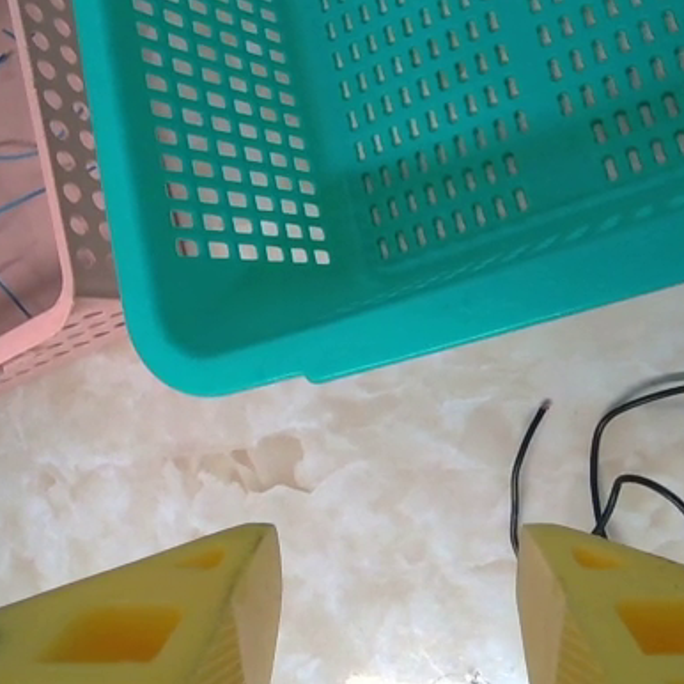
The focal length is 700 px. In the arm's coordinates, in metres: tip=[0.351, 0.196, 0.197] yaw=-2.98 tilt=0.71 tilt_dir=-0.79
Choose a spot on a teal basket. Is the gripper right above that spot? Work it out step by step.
Teal basket: at (369, 163)
Spot straight below the gripper: (617, 436)
Error right in the image ≈ -0.100 m
Error up in the image ≈ 0.115 m
Image right, in the arm's axes = (cos(yaw), sin(yaw)) = (cos(-2.98), sin(-2.98)) = (-0.987, -0.161)
Image up, in the arm's axes = (-sin(yaw), cos(yaw)) = (0.161, -0.987)
Move = error right × image right + error up × image up = -0.100 × (-0.987, -0.161) + 0.115 × (0.161, -0.987) = (0.117, -0.097) m
Goal = tip + move = (0.351, 0.196) + (0.117, -0.097) = (0.468, 0.099) m
Distance to move = √(0.117² + (-0.097)²) = 0.152 m
Lined up (within 0.02 m)? 0.152 ≥ 0.02, so no
